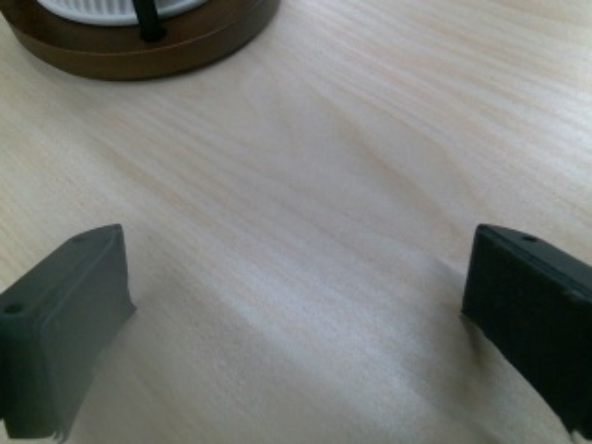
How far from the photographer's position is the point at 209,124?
0.126 metres

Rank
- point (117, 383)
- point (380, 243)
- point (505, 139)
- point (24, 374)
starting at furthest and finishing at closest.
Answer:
point (505, 139) > point (380, 243) > point (117, 383) > point (24, 374)

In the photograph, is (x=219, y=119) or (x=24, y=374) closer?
(x=24, y=374)

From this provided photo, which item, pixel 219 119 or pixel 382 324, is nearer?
pixel 382 324

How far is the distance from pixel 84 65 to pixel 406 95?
107mm

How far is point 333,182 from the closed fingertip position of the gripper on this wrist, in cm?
2.3

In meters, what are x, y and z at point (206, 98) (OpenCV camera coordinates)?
(-0.030, -0.041, 0.131)

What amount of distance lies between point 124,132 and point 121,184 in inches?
0.78

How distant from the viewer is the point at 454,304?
104mm

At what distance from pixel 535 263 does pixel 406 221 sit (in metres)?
0.046

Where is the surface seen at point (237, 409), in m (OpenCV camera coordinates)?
(-0.013, 0.042, 0.088)

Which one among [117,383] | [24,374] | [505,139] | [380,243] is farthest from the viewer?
[505,139]

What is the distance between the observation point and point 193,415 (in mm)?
87

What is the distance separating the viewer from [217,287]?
0.101 m

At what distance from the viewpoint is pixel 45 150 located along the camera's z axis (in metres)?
0.117

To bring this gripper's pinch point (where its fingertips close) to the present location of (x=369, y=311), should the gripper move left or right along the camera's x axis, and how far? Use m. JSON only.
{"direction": "right", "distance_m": 0.019}

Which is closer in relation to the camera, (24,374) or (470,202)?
(24,374)

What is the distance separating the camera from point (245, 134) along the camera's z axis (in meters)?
0.125

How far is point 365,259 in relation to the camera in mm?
108

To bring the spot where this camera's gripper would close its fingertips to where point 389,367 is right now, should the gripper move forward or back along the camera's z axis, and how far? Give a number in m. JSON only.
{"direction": "back", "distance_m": 0.017}

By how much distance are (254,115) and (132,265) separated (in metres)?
0.061

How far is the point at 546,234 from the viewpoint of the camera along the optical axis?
0.380ft

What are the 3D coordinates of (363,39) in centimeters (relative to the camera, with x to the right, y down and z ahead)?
(2.4, -6.7, 15.0)

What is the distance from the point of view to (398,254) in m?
0.110

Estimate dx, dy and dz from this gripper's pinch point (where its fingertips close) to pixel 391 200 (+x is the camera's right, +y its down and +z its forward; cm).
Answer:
(2.8, -1.2, 0.5)
